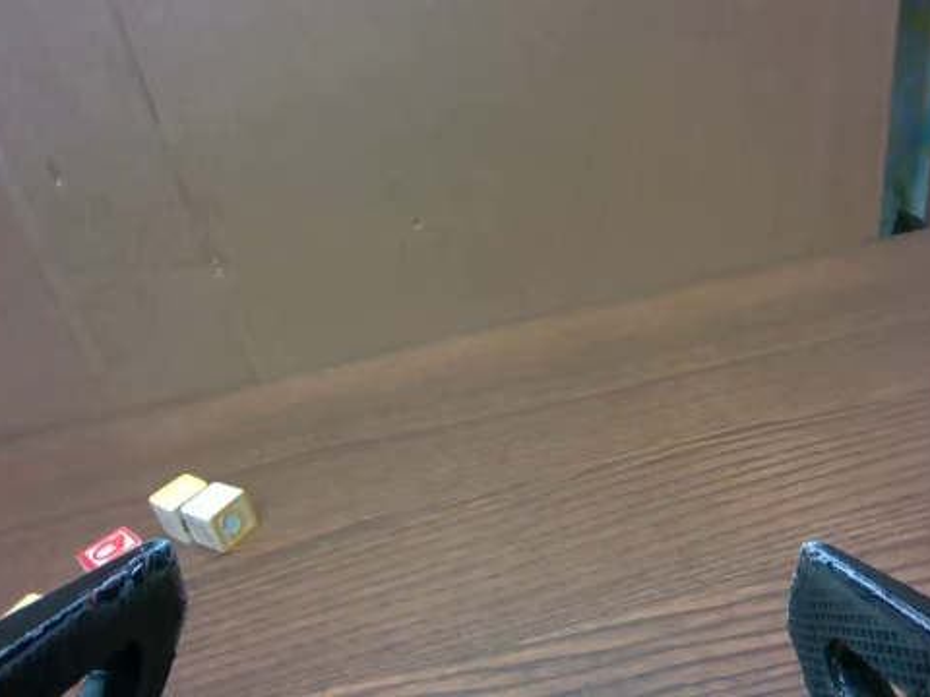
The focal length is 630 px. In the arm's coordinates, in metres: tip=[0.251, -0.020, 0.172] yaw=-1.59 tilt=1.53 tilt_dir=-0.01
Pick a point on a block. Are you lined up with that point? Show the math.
Block: pixel (219, 515)
Where the gripper would land if lowered straight down: below the picture
Error right in the picture ~ -0.204 m
Error up in the picture ~ 0.236 m
Picture right, in the arm's axes = (cos(yaw), sin(yaw)) = (cos(-1.59), sin(-1.59)) = (-0.019, -1.000)
Picture up, in the arm's axes = (-sin(yaw), cos(yaw)) = (1.000, -0.019)
Move = error right * picture right + error up * picture up = -0.204 * (-0.019, -1.000) + 0.236 * (1.000, -0.019) = (0.240, 0.200) m
New position = tip + move = (0.251, -0.020) + (0.240, 0.200) = (0.491, 0.180) m
Distance to move = sqrt(0.240**2 + 0.200**2) = 0.312 m
Lined up (within 0.02 m)? 0.312 >= 0.02, so no
